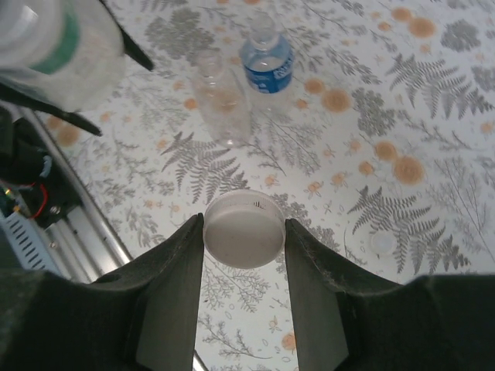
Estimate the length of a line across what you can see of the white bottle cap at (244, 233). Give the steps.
Actual size ≈ 3.9 cm
Edges: (244, 190), (244, 269)
Apparent size = 269 - 190 = 79 px
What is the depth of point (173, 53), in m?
0.529
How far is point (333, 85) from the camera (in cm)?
47.5
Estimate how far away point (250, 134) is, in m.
0.465
